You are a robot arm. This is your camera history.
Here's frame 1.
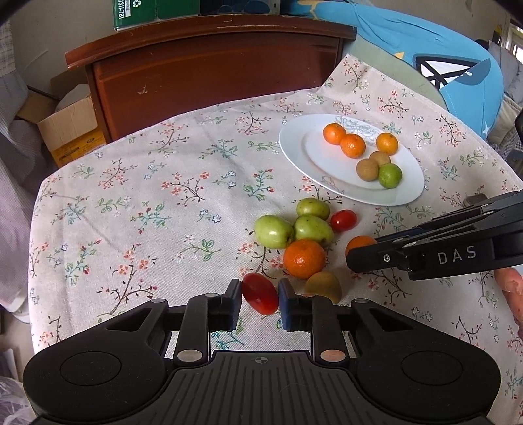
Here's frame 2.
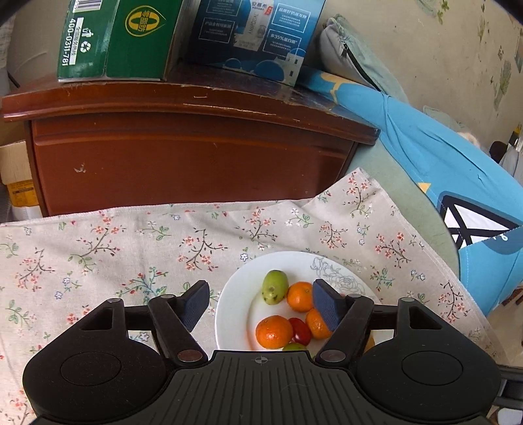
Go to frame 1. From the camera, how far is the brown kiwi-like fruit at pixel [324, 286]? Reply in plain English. Roughly 16.2 cm from the viewpoint.
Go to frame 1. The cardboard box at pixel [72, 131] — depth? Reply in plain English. 33.7 cm, roughly.
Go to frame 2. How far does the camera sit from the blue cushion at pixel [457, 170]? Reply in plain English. It's roughly 22.4 cm from the lens.
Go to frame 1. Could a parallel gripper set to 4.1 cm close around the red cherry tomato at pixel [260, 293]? Yes
